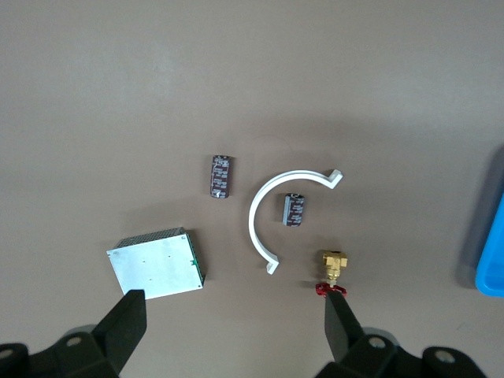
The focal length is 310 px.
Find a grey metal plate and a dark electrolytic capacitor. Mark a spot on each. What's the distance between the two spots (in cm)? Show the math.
Grey metal plate: at (160, 267), depth ≈ 48.0 cm
Dark electrolytic capacitor: at (294, 201), depth ≈ 46.5 cm
Difference in the image plane ≈ 23.5 cm
Depth difference = 48.0 − 46.5 = 1.5 cm
Distance = √(difference in the image plane² + depth difference²) = √(23.5² + 1.5²) = 23.5 cm
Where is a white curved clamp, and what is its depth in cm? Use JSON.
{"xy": [329, 181], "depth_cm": 46.1}
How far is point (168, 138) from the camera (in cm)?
46.4
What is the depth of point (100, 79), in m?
0.438
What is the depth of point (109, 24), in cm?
41.8
